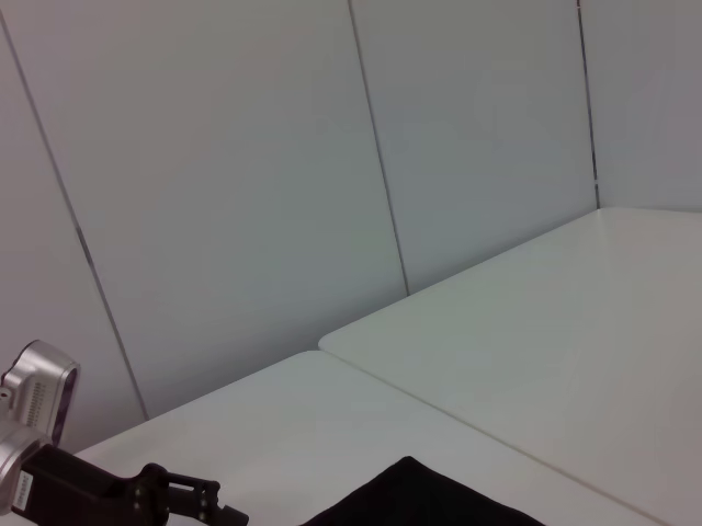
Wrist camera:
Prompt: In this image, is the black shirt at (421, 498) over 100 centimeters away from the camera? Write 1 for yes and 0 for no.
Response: 0

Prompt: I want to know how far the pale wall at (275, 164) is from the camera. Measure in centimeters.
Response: About 83.6 centimeters.

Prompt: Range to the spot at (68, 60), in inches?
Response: Looks like 27.9 inches.

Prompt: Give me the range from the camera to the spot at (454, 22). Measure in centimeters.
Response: That's 91.5 centimeters.

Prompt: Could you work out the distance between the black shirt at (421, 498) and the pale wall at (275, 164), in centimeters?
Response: 47.1 centimeters or so.

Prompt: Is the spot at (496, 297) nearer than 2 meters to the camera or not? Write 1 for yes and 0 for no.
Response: 1

